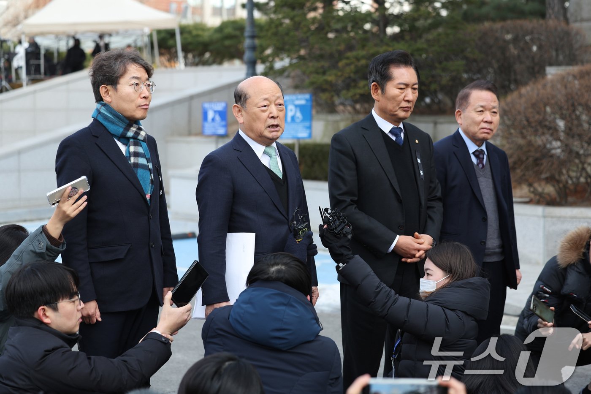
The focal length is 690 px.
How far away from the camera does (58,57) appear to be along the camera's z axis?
87.2ft

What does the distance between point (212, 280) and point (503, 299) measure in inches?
90.6

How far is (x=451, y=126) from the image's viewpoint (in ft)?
46.6

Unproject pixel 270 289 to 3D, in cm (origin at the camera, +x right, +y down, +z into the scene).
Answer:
(-11, 40, 294)

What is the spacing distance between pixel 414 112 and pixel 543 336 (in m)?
12.0

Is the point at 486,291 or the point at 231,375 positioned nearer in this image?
the point at 231,375

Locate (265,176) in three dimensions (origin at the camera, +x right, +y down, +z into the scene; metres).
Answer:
(-0.17, -0.11, 3.84)

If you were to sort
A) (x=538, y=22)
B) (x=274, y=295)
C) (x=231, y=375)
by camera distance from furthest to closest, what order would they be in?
1. (x=538, y=22)
2. (x=274, y=295)
3. (x=231, y=375)

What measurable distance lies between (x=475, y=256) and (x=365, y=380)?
124 inches

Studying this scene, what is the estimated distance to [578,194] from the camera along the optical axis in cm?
1013

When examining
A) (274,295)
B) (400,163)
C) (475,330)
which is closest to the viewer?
(274,295)

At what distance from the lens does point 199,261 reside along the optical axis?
3.60 meters

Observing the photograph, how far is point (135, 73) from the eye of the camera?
3.67m

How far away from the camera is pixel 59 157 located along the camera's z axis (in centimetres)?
358

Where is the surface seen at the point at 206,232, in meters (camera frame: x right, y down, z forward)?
(-0.48, 0.19, 3.67)

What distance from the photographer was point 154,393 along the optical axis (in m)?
2.43

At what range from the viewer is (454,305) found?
343 centimetres

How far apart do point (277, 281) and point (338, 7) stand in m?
12.7

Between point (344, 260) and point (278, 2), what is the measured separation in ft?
39.5

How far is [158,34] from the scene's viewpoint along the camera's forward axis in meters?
26.4

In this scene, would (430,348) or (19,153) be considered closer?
(430,348)

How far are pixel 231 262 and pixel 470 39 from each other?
462 inches

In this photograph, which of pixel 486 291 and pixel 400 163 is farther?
pixel 400 163
